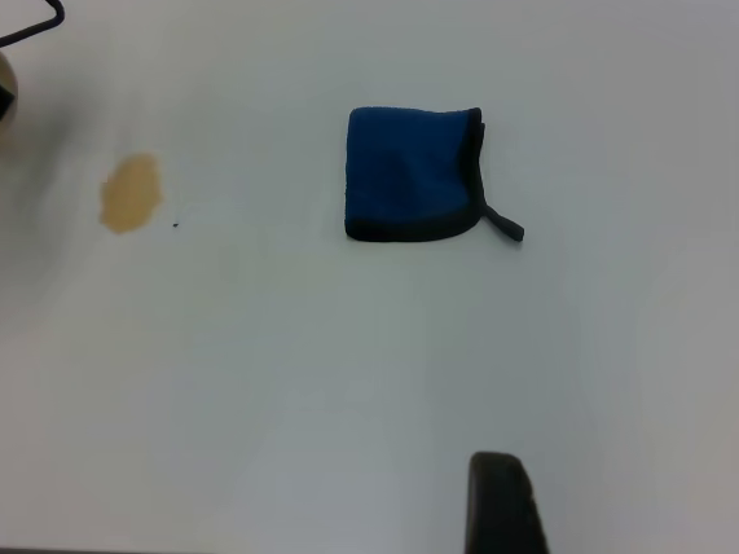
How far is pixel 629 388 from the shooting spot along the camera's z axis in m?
0.511

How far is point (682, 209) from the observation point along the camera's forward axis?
1.934ft

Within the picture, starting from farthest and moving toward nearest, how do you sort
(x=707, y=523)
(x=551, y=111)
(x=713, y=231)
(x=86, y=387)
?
(x=551, y=111) > (x=713, y=231) > (x=86, y=387) > (x=707, y=523)

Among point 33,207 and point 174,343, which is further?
point 33,207

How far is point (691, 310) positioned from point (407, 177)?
221 mm

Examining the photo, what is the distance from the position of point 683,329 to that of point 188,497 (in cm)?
34.0

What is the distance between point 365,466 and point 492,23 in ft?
1.386

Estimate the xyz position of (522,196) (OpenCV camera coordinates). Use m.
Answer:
(0.115, -0.061, 0.600)

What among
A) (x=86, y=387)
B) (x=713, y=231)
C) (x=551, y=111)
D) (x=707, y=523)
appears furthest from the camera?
(x=551, y=111)

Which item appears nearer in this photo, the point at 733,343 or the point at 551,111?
the point at 733,343

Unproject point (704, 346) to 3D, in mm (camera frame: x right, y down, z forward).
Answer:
(220, 46, 527)

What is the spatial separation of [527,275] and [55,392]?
333mm

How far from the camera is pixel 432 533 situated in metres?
0.463

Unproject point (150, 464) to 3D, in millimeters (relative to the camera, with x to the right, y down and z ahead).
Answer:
(-137, 118, 492)

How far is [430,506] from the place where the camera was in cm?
47.2

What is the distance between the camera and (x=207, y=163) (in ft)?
2.062

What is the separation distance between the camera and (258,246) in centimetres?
58.3

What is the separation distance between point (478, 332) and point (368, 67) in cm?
27.2

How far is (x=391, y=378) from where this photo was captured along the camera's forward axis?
520 millimetres

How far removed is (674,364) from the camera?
1.708 ft

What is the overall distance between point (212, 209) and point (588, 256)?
0.922 ft

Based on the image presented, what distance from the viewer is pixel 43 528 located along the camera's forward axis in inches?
18.55

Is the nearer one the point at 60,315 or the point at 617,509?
the point at 617,509
